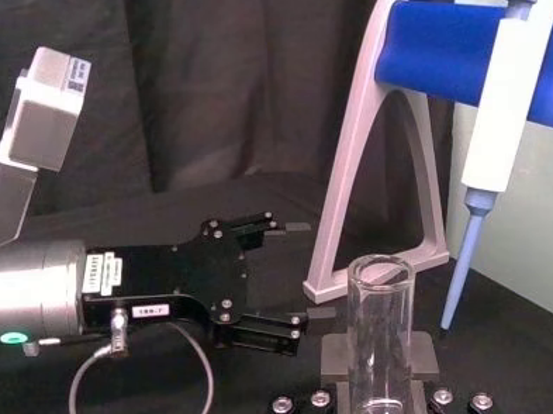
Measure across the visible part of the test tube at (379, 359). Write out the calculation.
Physical size ≈ 1.5 cm
Endpoints: (350, 360), (410, 359)
Apparent size = sqrt((410 - 350)^2 + (360 - 359)^2) = 60 px
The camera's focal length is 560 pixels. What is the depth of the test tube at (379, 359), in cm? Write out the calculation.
Distance from the camera = focal length * physical size / apparent size = 560 * 1.5 / 60 = 14.0 cm
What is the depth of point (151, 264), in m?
0.340
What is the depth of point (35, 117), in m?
0.233
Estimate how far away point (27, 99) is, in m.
0.229
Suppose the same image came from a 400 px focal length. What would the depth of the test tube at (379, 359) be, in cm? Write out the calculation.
Distance from the camera = focal length * physical size / apparent size = 400 * 1.5 / 60 = 10.0 cm
